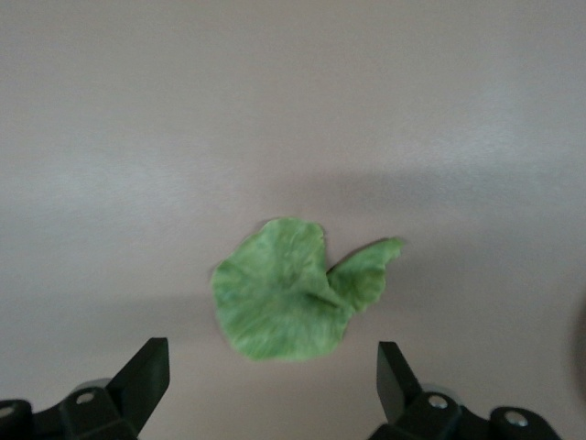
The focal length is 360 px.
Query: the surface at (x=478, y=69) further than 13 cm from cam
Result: yep
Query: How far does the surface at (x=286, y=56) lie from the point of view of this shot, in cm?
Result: 26.3 cm
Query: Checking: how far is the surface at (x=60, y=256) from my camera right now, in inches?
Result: 10.5 in
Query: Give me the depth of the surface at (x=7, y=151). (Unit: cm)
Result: 25.7 cm
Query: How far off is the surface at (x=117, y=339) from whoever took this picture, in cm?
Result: 27.4 cm
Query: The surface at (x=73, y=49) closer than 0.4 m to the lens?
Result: yep
